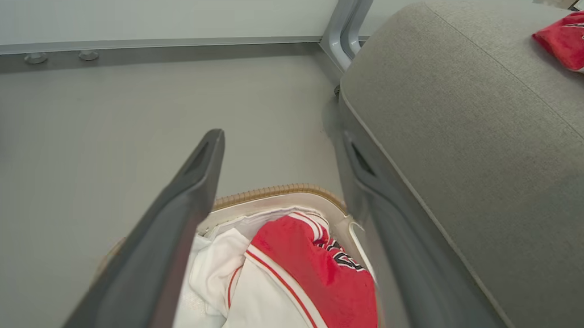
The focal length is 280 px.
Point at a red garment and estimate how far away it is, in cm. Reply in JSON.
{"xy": [295, 249], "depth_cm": 33.1}
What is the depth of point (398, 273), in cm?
6.3
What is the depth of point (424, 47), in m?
0.43
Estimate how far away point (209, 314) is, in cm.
34.6
